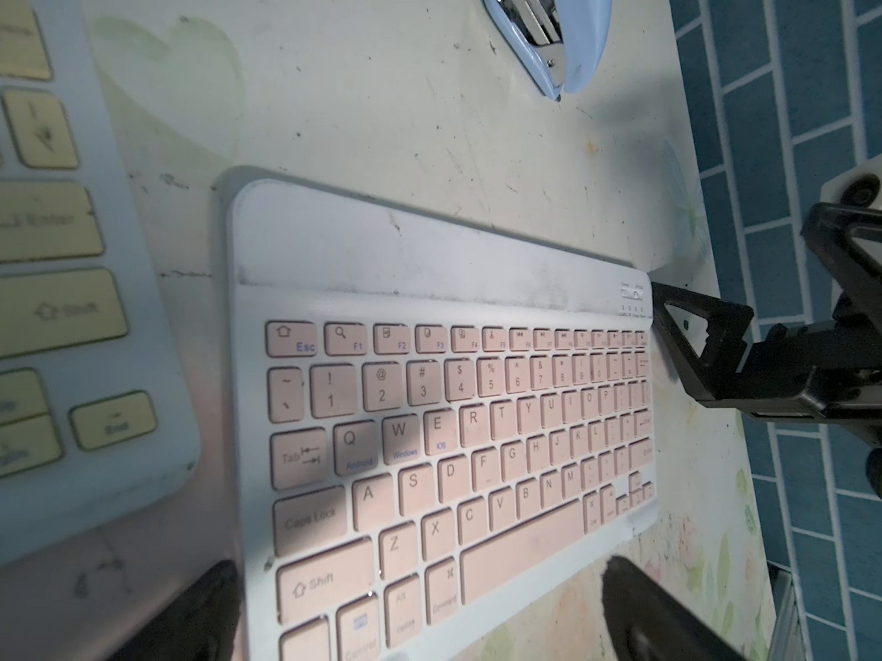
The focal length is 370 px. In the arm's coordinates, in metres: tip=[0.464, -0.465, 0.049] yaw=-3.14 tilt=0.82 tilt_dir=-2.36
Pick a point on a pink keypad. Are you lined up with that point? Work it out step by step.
Pink keypad: pixel (446, 428)
Where the gripper would land if it went straight down: (377, 532)
Error right in the image ≈ 0.028 m
Error up in the image ≈ 0.027 m
Image right, in the arm's axes = (cos(yaw), sin(yaw)) = (cos(-3.14), sin(-3.14)) = (-1.000, -0.002)
Image up, in the arm's axes = (-sin(yaw), cos(yaw)) = (0.002, -1.000)
Move = error right * image right + error up * image up = 0.028 * (-1.000, -0.002) + 0.027 * (0.002, -1.000) = (-0.028, -0.027) m
Goal = tip + move = (0.464, -0.465) + (-0.028, -0.027) = (0.436, -0.492) m
Distance to move = sqrt((-0.028)^2 + (-0.027)^2) = 0.039 m
Lined up (within 0.02 m)? 0.039 >= 0.02, so no
